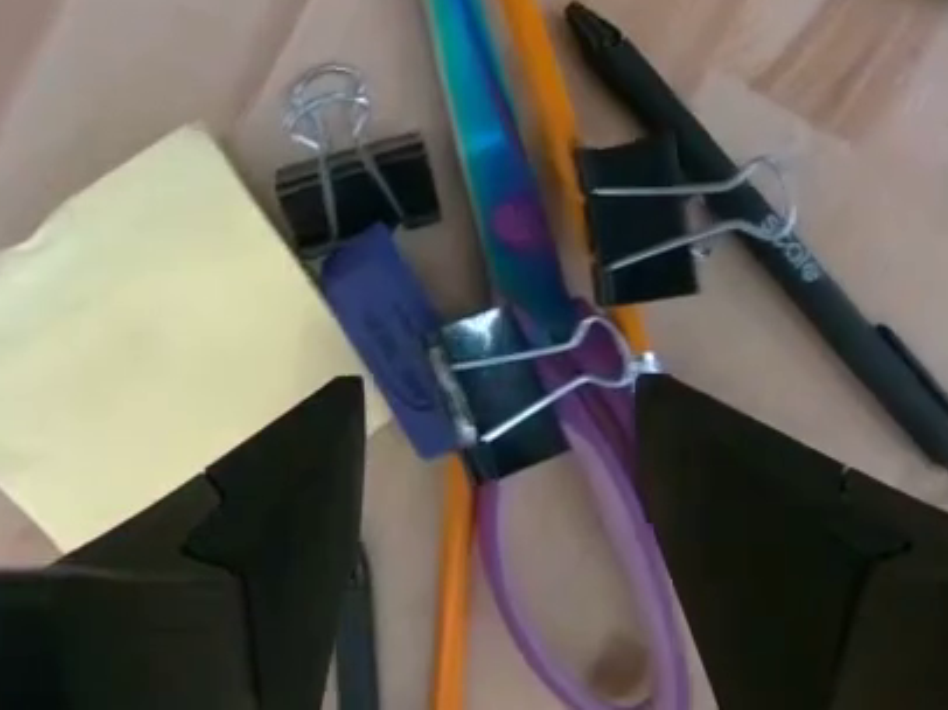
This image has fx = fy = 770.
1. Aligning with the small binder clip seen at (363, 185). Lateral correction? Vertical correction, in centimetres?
left by 2.8 cm, up by 1.9 cm
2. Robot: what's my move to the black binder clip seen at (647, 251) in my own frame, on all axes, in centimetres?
right by 3.1 cm, up by 0.9 cm, forward by 5.3 cm
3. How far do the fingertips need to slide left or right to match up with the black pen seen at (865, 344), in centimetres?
right by 8.9 cm
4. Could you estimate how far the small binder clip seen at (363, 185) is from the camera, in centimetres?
16.6 cm
